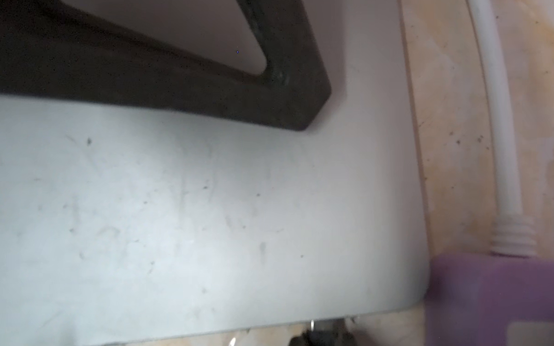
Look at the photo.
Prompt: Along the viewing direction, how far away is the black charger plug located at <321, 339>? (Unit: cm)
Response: 9.3 centimetres

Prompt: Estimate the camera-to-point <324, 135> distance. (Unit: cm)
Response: 9.9 centimetres

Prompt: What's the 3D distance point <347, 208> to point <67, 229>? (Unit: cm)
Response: 8.3 centimetres

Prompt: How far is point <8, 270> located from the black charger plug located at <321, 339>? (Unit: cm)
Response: 9.2 centimetres

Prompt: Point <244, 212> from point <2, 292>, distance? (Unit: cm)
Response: 7.0 centimetres

